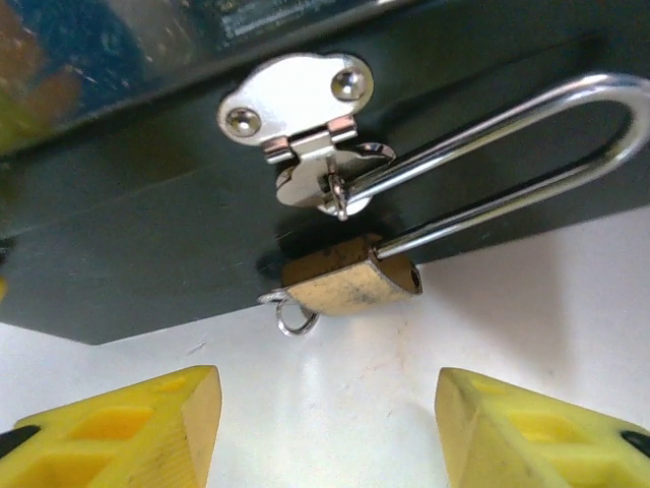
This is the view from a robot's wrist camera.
**Is pixel (x=446, y=352) at a shallower depth than pixel (x=554, y=47)? Return JSON.**
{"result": false}

**Order pixel (x=209, y=167) and pixel (x=280, y=268) by distance to the camera: which is closest? Return JSON.**
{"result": "pixel (x=209, y=167)"}

**I'm trying to figure out how much farther back pixel (x=251, y=372) is than pixel (x=66, y=168). Any idea in cm? Return JSON.**
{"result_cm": 6.3}

**Report the point-to-point distance between pixel (x=209, y=167) and pixel (x=280, y=268). [cm] Return JSON.**
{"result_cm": 4.8}

**Is pixel (x=199, y=210) nearer than 3.3 centimeters to the camera or not? Return JSON.**
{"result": false}

